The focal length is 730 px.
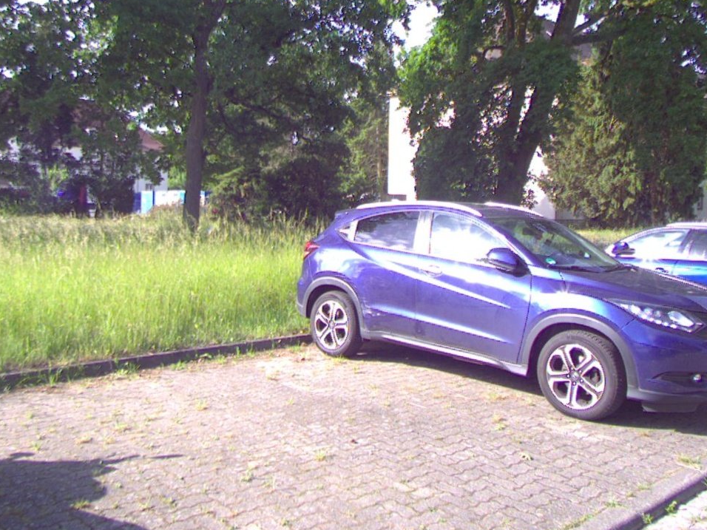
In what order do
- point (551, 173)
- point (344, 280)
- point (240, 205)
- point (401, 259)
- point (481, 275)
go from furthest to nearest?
point (551, 173) → point (240, 205) → point (344, 280) → point (401, 259) → point (481, 275)

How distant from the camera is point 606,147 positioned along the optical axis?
44285mm

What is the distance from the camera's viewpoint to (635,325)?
558 centimetres

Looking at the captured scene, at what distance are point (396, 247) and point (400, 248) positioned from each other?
29.4 inches

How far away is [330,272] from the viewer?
7622 millimetres

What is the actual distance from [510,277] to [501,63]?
67.6ft

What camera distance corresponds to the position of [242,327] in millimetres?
8082

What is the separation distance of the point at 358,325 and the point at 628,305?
2.63 m

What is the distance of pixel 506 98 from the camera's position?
82.5 feet

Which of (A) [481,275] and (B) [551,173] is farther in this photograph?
(B) [551,173]

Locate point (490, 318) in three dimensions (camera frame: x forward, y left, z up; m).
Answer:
(6.37, -1.14, -0.43)

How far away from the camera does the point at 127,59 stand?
22.7 m

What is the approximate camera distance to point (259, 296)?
29.0 feet

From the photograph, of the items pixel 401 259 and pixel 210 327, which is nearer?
pixel 401 259

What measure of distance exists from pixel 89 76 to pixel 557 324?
68.9ft

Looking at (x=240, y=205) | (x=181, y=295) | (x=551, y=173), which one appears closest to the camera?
(x=181, y=295)

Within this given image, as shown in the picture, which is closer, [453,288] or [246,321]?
[453,288]

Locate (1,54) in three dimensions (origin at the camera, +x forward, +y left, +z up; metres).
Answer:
(42.53, 21.63, 12.46)

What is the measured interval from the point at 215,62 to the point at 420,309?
542 inches

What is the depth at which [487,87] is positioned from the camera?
2548cm

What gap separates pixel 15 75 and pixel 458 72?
110 feet

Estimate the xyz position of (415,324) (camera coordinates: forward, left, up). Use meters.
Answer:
(6.90, -0.55, -0.52)

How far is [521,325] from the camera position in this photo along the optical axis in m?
6.16
